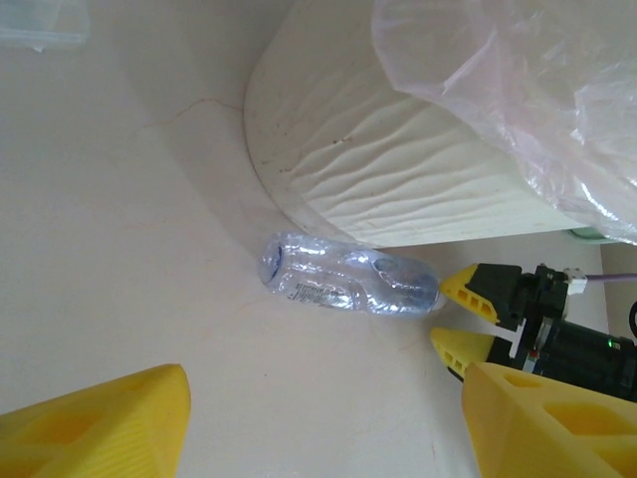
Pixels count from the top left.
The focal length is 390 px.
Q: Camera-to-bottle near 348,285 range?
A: 30.7 cm
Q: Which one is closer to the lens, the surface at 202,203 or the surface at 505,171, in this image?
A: The surface at 505,171
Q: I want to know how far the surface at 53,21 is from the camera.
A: 25.9 cm
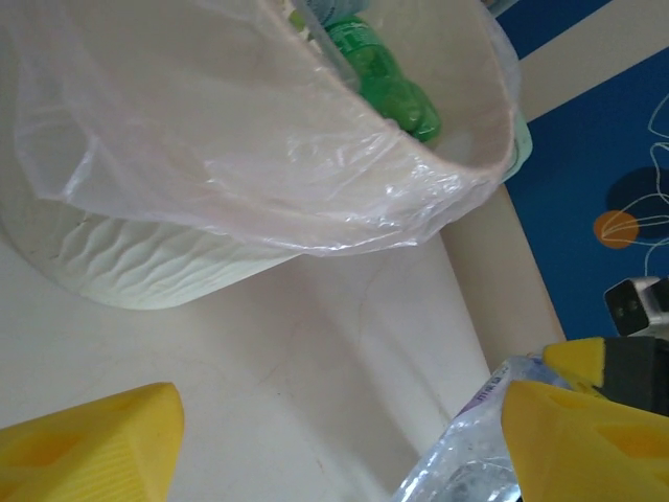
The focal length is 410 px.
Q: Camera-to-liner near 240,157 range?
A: 14.2 cm
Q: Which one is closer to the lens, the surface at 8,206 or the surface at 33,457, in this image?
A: The surface at 33,457
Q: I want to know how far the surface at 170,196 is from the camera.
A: 14.5 cm
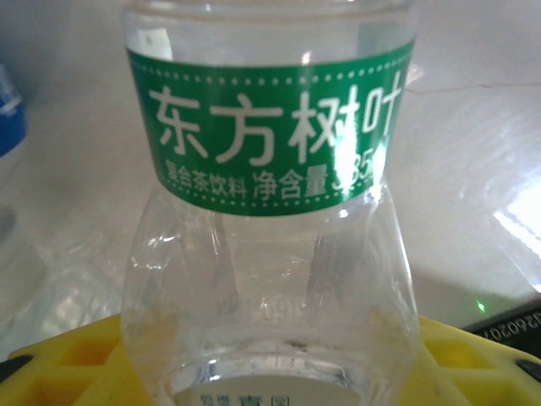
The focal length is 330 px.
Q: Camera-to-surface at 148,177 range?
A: 11.1 cm
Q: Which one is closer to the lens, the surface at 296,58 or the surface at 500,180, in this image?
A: The surface at 296,58
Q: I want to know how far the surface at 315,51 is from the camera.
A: 9.1 cm
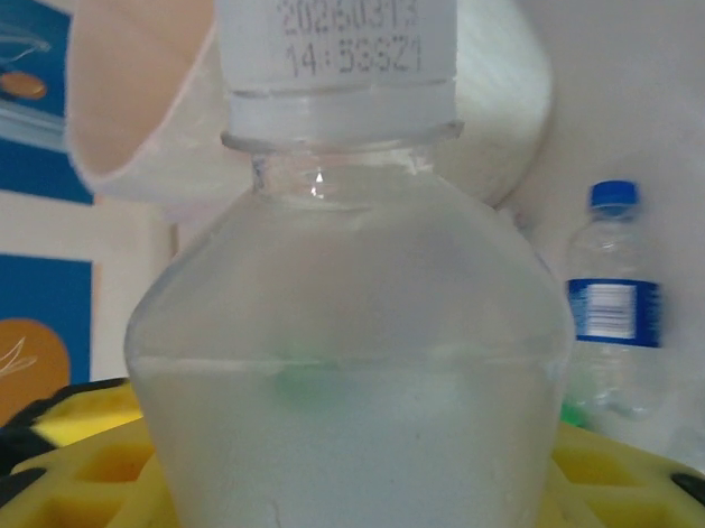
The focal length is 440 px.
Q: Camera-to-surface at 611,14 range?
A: 34.5 cm
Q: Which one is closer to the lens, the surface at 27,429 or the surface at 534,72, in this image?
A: The surface at 27,429
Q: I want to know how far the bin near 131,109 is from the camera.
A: 36.7 cm
